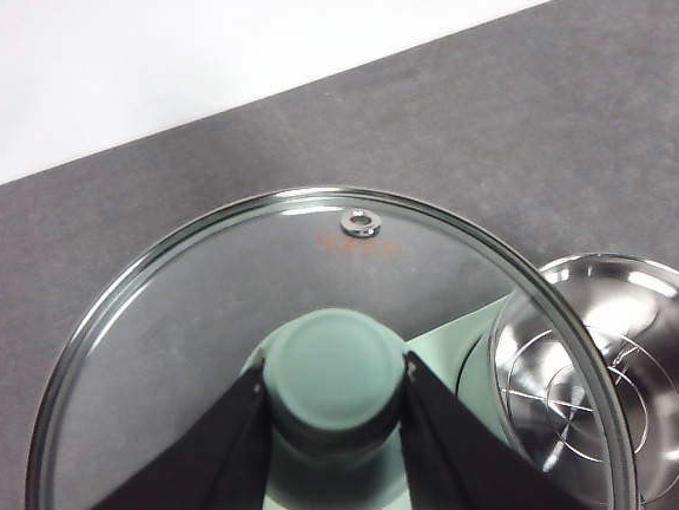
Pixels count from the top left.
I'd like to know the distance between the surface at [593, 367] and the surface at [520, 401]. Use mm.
193 mm

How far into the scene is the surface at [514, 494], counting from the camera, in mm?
71 mm

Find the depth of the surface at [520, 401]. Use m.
0.337 m

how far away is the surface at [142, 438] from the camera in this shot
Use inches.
5.8 in

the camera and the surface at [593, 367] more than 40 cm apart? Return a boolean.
False

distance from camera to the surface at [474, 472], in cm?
7.6 cm

